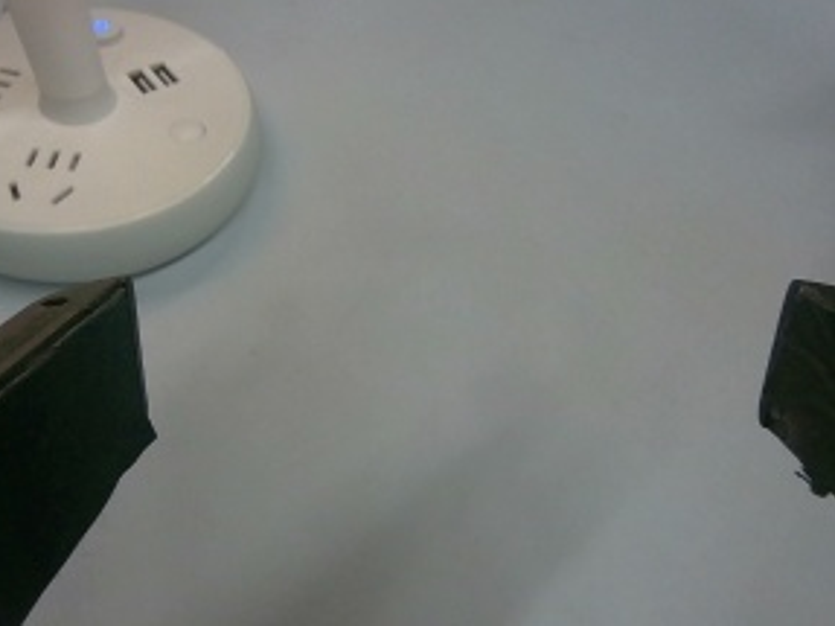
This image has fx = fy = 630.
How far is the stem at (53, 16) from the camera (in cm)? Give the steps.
True size ≈ 2.1 cm
Edges: (18, 30), (86, 4)
Size in the image = √((86 - 18)² + (30 - 4)²) = 73 px
Depth = focal length × true size / size in the image = 630 × 2.1 / 73 = 18.1 cm
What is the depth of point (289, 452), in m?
0.19
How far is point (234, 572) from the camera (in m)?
0.17
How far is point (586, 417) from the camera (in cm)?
20.8
